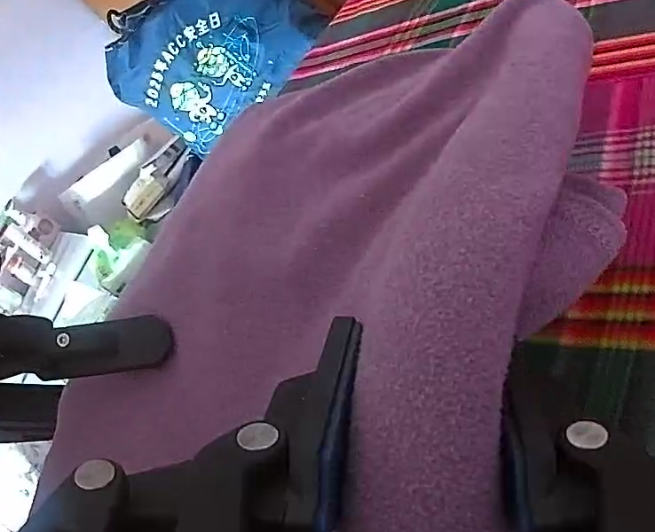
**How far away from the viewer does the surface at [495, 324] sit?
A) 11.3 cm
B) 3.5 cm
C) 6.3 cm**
A

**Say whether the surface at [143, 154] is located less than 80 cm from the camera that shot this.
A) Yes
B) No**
B

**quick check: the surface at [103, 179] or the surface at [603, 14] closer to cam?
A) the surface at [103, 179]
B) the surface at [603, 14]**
B

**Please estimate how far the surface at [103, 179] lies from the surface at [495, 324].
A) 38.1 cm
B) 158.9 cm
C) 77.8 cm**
B

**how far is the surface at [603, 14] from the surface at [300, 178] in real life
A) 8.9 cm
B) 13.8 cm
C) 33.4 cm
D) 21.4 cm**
D

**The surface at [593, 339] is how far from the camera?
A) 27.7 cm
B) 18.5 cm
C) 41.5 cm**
B

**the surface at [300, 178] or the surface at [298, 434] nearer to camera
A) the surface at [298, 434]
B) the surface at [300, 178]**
A

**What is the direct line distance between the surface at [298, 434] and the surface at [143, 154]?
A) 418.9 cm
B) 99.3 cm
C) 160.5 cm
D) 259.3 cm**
C

